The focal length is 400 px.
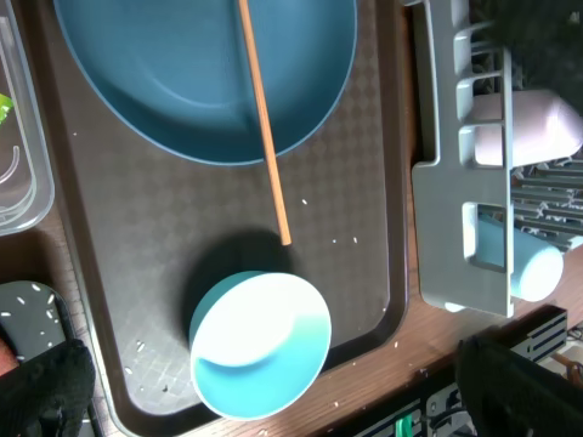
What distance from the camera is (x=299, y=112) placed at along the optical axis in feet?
1.002

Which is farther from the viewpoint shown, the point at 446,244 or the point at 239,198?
the point at 446,244

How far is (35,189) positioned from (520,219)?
1.723 feet

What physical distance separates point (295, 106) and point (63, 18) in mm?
165

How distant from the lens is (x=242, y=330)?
340 millimetres

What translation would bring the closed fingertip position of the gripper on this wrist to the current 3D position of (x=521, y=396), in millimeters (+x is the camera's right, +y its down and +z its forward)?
(48, -2, -22)

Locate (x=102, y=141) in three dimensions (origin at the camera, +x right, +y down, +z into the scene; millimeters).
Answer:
(-131, -53, 265)

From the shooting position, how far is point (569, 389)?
71 millimetres

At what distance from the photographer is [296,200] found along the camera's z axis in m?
0.351

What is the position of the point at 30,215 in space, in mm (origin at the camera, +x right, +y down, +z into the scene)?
(-118, -1, 172)

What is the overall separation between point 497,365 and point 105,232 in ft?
0.861

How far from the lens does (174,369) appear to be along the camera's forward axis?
1.043 feet

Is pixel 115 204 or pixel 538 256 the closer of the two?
pixel 115 204

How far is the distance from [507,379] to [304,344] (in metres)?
0.279

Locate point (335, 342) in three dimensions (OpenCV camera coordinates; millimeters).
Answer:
(44, 125, 400)

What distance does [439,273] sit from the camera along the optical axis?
42.4 centimetres

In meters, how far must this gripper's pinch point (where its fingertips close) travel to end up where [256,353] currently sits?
0.272

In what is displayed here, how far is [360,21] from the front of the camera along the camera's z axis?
1.164 feet

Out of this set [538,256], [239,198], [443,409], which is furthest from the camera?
[443,409]

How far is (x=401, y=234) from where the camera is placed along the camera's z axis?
0.410 metres

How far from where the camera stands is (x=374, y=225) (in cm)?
40.1

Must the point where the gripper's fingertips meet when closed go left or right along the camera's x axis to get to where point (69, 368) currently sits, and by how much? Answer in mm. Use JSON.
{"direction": "left", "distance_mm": 43}

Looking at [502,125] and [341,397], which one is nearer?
[502,125]

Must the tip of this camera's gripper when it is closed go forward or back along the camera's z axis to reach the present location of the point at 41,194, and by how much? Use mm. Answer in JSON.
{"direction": "forward", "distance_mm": 78}

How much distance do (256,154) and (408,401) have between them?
1.121ft

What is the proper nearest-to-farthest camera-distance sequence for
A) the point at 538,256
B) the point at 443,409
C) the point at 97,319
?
the point at 97,319 → the point at 538,256 → the point at 443,409

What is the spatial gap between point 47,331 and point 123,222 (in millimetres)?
92
